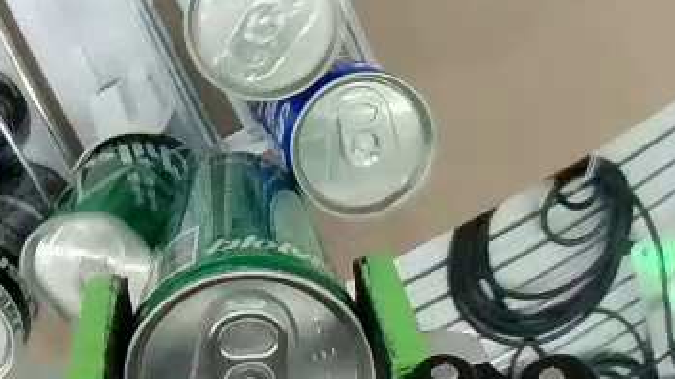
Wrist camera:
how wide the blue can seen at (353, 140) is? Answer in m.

0.050 meters

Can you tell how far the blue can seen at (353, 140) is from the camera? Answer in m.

0.232 meters

